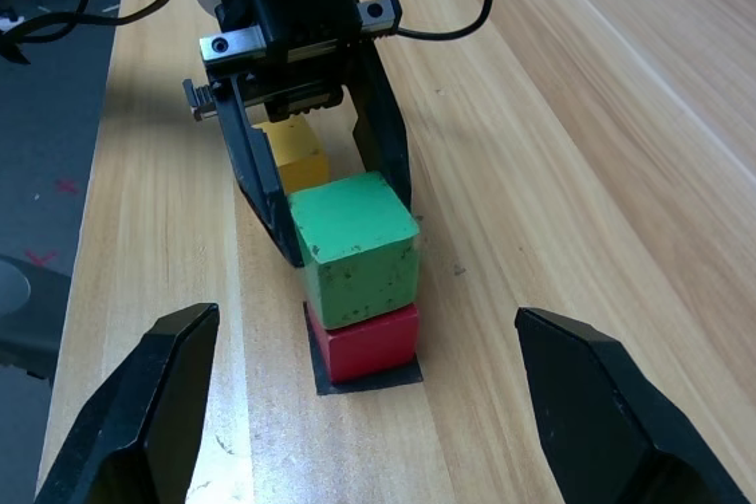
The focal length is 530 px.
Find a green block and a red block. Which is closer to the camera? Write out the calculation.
Green block: pixel (353, 245), depth ≈ 18.8 cm
Red block: pixel (363, 342), depth ≈ 22.2 cm
Compare the depths: 18.8 < 22.2
Closer: green block
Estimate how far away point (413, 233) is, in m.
0.19
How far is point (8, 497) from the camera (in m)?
0.99
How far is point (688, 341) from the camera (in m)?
0.24
